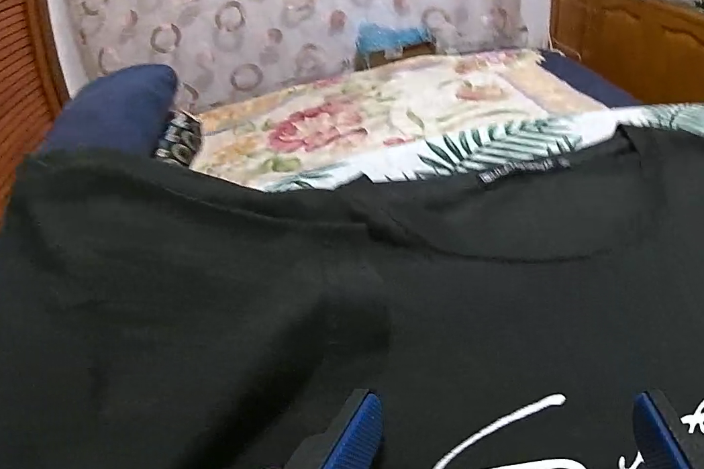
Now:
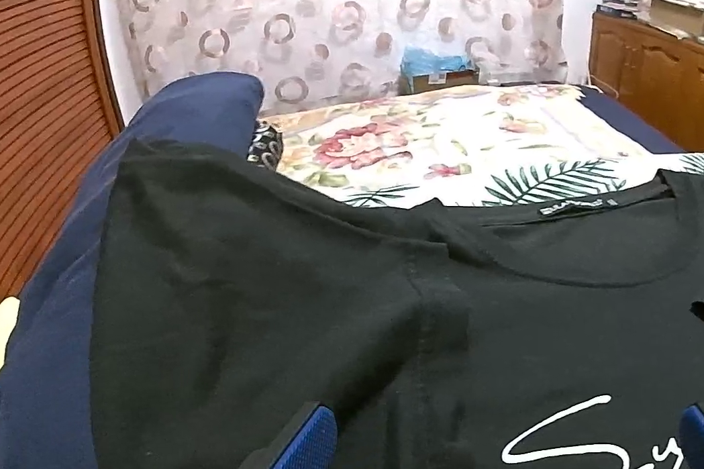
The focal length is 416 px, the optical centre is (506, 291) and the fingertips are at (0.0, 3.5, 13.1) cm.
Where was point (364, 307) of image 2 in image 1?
[264, 308]
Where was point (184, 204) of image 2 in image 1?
[71, 216]
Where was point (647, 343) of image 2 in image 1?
[606, 327]
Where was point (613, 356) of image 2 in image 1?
[563, 346]
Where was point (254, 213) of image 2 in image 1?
[148, 214]
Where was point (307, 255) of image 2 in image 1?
[205, 255]
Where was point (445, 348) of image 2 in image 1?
[360, 350]
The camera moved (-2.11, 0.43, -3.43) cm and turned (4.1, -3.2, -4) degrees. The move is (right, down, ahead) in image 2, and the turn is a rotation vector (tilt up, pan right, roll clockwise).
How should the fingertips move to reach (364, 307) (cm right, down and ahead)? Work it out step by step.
Same point in image 1: (264, 308)
Lens distortion: too large to triangulate
Estimated depth: about 17.4 cm
Right of the camera: about -6.2 cm
Down from the camera: about 0.7 cm
Offset = (right, down, depth) - fingertips = (-6.2, 0.7, 17.4) - (0.0, 3.5, 13.1) = (-6.2, -2.8, 4.3) cm
Between the fingers? no
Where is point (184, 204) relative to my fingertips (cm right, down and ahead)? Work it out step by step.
Same point in image 1: (71, 216)
Lens distortion: too large to triangulate
Estimated depth: about 12.8 cm
Right of the camera: about -13.0 cm
Down from the camera: about -3.5 cm
Offset = (right, down, depth) - fingertips = (-13.0, -3.5, 12.8) - (0.0, 3.5, 13.1) = (-13.0, -7.0, -0.3) cm
Between the fingers? no
